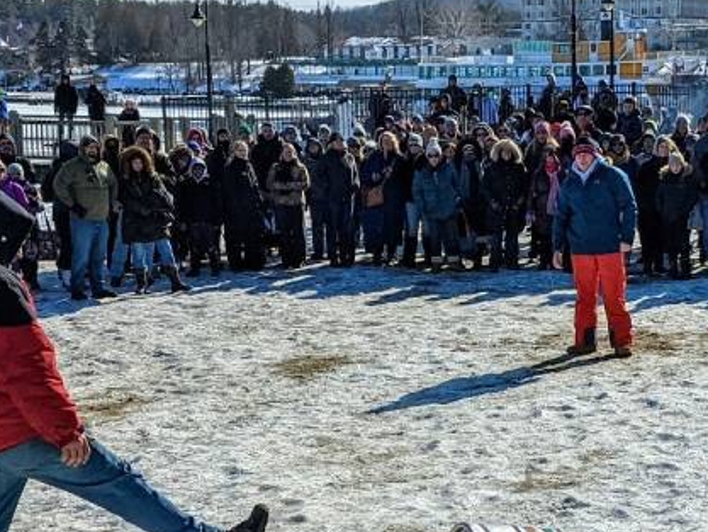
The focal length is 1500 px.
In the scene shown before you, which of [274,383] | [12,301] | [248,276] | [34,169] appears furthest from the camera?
[34,169]

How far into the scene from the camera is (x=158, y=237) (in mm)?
15733

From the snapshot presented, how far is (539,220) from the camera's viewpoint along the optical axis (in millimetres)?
16837

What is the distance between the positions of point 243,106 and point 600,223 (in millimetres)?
22877

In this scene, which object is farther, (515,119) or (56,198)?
(515,119)

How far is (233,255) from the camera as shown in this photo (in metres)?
17.3

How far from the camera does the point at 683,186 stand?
1529 centimetres

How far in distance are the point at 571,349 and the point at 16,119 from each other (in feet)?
62.9

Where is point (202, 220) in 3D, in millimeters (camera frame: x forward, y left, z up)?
(16846, 1679, 509)

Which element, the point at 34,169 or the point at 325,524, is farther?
the point at 34,169

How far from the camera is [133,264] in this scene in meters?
15.8

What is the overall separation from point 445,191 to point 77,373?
6.06m

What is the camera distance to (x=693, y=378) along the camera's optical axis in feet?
34.7

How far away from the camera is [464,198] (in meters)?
16.8

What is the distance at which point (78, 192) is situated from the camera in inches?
600

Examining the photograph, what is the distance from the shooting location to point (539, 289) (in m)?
15.3

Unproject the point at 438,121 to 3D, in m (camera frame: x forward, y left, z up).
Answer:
(22.91, -1.30, 2.21)

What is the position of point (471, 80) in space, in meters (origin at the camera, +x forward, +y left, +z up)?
(62.23, -4.89, 7.69)

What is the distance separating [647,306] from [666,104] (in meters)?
18.4

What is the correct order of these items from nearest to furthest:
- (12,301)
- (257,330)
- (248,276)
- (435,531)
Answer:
(12,301) → (435,531) → (257,330) → (248,276)

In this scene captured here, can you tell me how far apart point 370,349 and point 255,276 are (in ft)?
15.7

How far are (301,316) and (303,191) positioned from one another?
10.5 ft

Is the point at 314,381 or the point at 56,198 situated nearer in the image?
the point at 314,381
